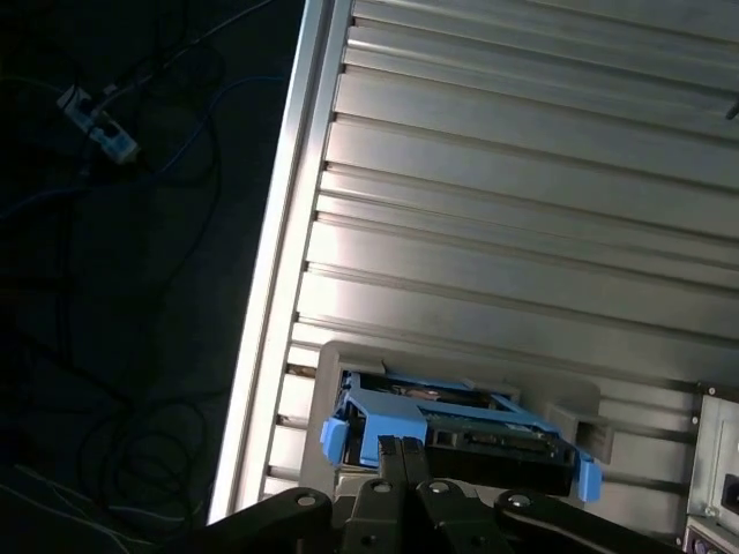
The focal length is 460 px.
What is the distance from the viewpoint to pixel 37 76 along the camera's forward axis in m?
1.154

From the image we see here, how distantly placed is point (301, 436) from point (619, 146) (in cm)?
34.0

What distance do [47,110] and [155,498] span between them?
1028 mm

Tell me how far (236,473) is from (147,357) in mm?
932

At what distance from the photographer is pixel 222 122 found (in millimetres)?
1180

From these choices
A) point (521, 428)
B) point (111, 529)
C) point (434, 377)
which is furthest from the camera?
point (111, 529)

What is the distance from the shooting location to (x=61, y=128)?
45.35 inches

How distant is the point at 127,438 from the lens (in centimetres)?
115.2

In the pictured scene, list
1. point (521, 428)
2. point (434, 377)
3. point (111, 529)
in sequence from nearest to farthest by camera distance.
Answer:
1. point (521, 428)
2. point (434, 377)
3. point (111, 529)

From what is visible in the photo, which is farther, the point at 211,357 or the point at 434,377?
the point at 211,357

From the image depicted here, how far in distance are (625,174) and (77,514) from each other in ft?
4.622

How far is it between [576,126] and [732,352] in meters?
0.219

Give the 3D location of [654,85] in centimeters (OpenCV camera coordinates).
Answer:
(23.1, -16.0, 36.6)

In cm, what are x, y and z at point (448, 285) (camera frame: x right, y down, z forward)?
(6.1, 0.2, 35.5)

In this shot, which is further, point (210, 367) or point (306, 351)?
point (210, 367)

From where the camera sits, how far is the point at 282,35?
1.190 m

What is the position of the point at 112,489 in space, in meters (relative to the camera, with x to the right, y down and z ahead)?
(-0.656, 0.529, 1.153)

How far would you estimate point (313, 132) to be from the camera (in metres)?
0.355

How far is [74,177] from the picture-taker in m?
1.151

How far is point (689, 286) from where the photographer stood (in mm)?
361

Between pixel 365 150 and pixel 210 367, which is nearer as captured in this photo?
pixel 365 150

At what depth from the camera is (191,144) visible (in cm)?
117.5

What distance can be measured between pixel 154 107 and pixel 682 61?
3.859 feet
